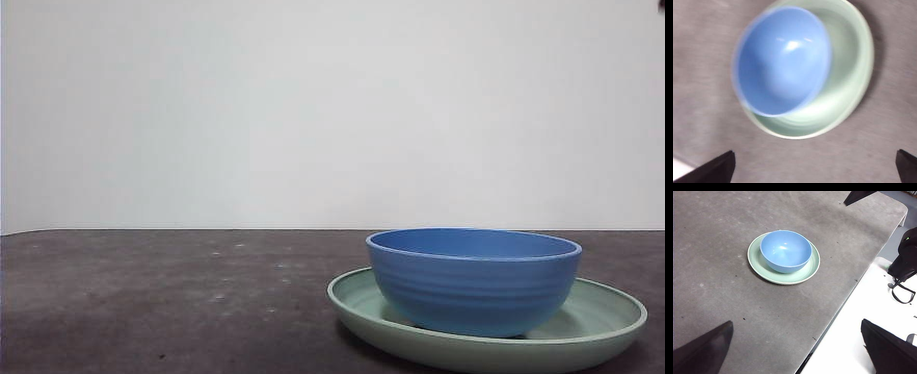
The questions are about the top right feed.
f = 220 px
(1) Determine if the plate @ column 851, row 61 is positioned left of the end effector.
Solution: no
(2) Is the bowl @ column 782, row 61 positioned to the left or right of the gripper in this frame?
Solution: left
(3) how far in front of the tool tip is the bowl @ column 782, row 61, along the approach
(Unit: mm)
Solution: 224 mm
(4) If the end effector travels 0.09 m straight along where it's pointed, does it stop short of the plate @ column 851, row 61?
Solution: yes
